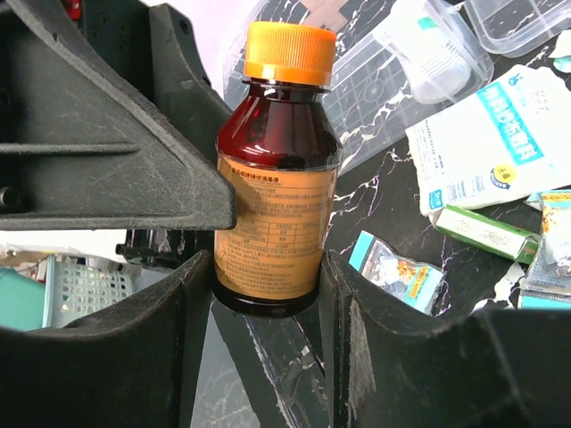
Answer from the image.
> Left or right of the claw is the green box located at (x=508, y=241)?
The green box located at (x=508, y=241)? right.
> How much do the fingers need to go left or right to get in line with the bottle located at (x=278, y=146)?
0.006 metres to the right or so.
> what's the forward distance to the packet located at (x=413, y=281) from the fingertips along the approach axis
The packet located at (x=413, y=281): 0.054 metres.
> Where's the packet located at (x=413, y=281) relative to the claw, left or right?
Right, as far as I can tell.
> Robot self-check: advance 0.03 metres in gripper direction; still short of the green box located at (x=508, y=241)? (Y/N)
Y
